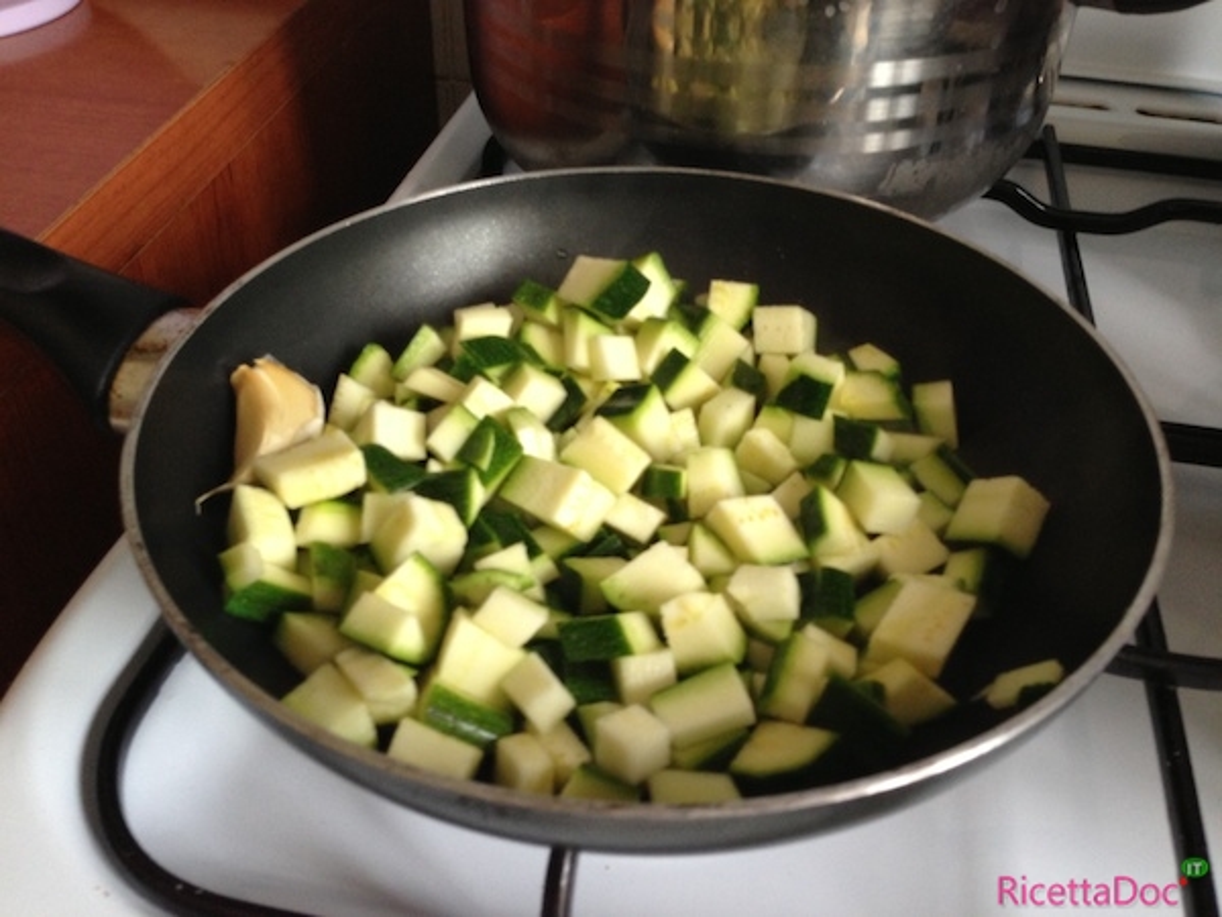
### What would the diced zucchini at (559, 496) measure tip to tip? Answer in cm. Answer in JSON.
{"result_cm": 2.8}

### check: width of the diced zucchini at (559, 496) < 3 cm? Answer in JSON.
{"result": true}

